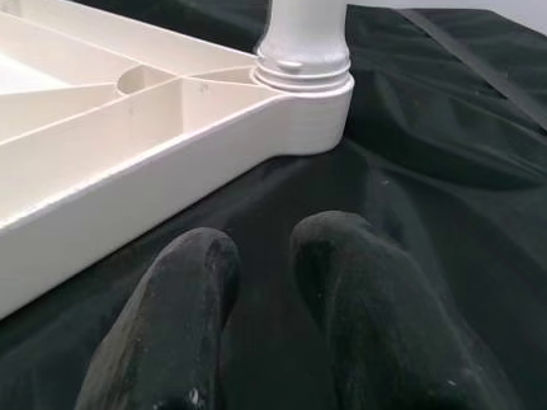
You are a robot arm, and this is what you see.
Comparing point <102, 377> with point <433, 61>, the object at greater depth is point <433, 61>.
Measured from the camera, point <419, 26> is 48.9cm away.
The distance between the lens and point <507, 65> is 42.0cm.
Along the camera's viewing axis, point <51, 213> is 15.6cm out.
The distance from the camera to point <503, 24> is 50.5cm.
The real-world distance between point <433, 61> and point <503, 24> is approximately 13.7cm.
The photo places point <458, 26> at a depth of 49.8cm.
